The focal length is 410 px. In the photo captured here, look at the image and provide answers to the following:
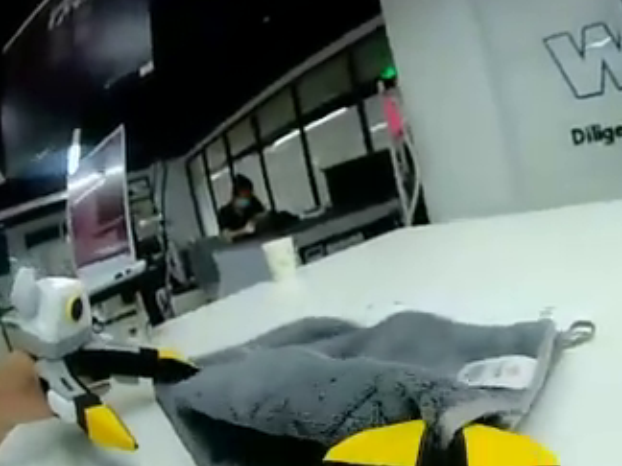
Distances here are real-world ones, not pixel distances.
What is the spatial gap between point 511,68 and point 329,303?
2.42m

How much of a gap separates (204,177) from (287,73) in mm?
2440

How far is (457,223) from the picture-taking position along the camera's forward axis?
1076 mm

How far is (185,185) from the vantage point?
6658 mm

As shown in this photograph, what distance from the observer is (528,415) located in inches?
7.95

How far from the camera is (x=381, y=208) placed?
2889 millimetres

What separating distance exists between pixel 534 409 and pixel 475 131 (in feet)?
8.51

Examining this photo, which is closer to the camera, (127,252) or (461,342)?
(461,342)

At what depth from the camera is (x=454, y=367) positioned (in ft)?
0.89

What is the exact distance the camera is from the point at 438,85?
8.532ft

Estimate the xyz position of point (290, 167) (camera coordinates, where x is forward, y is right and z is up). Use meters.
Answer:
(4.991, -0.264, 0.793)

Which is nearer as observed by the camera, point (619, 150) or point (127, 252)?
point (127, 252)

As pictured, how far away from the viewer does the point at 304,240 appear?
2558 millimetres

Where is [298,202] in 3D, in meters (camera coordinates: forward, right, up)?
(5.013, -0.158, 0.373)

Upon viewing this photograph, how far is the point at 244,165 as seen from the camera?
5.74 m

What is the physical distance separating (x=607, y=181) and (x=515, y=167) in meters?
0.63

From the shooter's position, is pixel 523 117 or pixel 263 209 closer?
pixel 523 117

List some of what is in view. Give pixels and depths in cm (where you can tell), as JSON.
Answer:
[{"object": "towel", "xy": [350, 372]}, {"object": "white label", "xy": [494, 369], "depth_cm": 23.9}]
